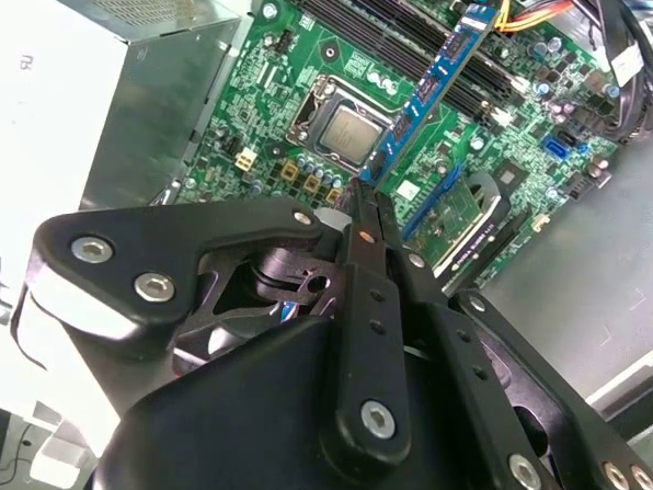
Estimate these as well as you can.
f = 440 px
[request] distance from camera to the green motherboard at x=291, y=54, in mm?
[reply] It's 270 millimetres away.
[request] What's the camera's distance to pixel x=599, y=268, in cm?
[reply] It's 25.6 centimetres away.
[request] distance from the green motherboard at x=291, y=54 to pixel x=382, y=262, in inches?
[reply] Best guess: 7.8 inches.
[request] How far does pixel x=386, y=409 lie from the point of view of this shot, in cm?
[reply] Estimated at 6.9 centimetres.
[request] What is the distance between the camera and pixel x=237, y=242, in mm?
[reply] Estimated at 97 millimetres.
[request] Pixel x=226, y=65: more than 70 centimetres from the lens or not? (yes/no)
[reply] no
